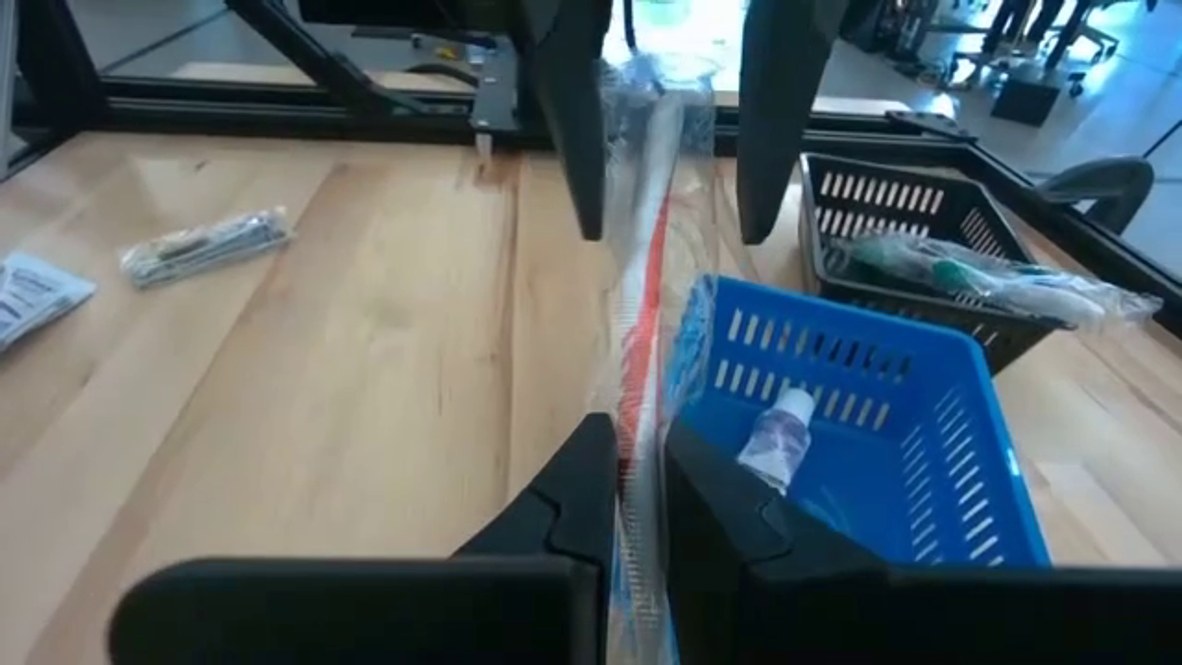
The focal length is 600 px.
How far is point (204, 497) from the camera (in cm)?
21.8
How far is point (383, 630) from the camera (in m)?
0.036
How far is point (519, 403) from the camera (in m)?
0.268
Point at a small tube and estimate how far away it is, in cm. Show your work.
Location: (780, 444)
Edges: (756, 421), (808, 450)
Size in the image = √((808 - 756)² + (450 - 421)²) = 60 px
True size ≈ 2.2 cm
Distance from the camera = focal length · true size / size in the image = 600 · 2.2 / 60 = 22.0 cm
